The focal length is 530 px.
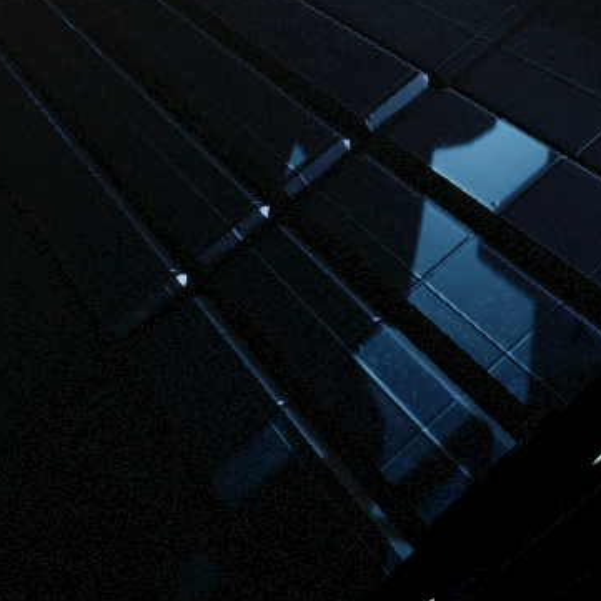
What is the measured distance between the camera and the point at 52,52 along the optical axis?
19.8 ft

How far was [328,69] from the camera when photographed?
499 centimetres

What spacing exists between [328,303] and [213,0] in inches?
158

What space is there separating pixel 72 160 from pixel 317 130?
2.54 meters

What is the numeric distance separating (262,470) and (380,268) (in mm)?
1682

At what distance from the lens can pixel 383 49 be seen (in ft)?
16.6

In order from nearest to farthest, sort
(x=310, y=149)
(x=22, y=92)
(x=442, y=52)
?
1. (x=310, y=149)
2. (x=442, y=52)
3. (x=22, y=92)

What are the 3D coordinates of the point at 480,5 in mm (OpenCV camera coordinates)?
(1740, -2887, 5197)

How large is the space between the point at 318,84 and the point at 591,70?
233 cm

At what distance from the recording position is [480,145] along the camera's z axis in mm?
4320

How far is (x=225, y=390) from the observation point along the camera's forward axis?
12.9 feet

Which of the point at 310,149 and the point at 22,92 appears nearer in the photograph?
the point at 310,149

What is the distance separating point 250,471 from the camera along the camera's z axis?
3.67m

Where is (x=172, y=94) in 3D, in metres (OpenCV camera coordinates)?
(-1.35, -2.16, 5.37)

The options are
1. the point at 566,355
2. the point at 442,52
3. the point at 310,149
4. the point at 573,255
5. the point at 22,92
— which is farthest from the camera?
the point at 22,92

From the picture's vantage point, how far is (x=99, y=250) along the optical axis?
15.4 ft

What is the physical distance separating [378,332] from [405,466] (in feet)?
3.01

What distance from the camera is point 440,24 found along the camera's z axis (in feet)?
17.1

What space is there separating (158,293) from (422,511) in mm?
2555

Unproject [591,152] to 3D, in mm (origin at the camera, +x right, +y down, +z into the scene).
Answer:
(2283, -1181, 4334)

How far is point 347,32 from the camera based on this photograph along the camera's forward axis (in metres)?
5.14

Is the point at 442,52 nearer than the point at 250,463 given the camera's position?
No

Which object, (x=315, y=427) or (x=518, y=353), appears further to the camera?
(x=315, y=427)
